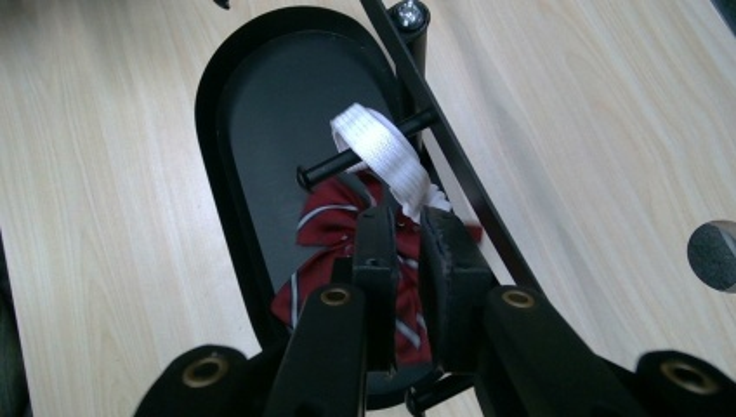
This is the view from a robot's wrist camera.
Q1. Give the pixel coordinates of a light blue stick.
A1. I can't see the light blue stick here.

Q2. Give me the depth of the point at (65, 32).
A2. The point at (65, 32) sits about 0.350 metres away.

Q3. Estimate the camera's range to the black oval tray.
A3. Close to 0.314 metres.

